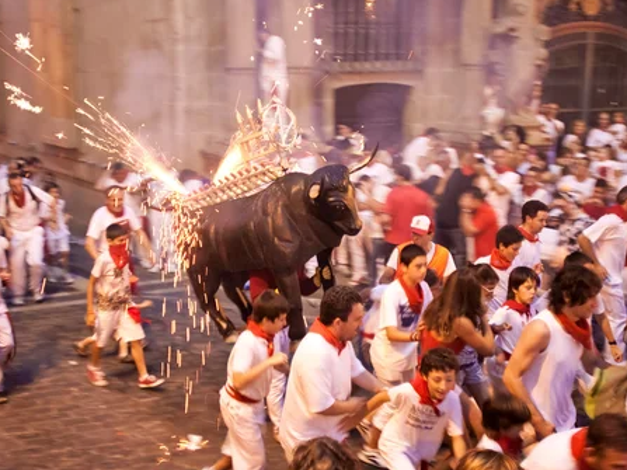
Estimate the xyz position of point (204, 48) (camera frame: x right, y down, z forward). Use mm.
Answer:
(-1650, -2813, 12921)

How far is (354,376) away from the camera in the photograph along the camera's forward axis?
485cm

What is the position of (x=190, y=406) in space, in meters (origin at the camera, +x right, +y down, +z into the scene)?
(-0.98, 1.35, 6.80)

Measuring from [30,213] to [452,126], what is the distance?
7776 mm

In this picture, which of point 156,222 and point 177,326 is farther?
point 156,222

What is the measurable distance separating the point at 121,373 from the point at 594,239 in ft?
13.9

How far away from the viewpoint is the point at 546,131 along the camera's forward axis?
14.2 metres

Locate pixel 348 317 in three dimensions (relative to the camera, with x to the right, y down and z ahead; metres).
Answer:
(0.18, 0.43, 4.46)

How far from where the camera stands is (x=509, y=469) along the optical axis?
9.87 feet

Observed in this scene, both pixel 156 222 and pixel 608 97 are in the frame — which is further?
pixel 608 97

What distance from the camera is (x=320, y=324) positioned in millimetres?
4518

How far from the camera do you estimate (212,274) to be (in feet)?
24.3

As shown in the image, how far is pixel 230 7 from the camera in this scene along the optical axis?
1276cm

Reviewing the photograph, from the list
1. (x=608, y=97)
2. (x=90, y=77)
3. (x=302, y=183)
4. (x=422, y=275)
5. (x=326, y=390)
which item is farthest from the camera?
(x=608, y=97)

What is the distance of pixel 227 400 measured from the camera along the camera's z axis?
4.89 m

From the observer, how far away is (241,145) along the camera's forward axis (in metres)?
7.59

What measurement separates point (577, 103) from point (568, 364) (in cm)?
1388

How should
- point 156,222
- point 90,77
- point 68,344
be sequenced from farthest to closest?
point 90,77 > point 156,222 > point 68,344

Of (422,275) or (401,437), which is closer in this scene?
(401,437)

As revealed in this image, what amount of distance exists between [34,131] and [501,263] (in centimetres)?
1285

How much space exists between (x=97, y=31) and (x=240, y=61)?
3025 millimetres

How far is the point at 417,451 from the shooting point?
176 inches

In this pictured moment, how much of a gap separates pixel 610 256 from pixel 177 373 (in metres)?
3.86
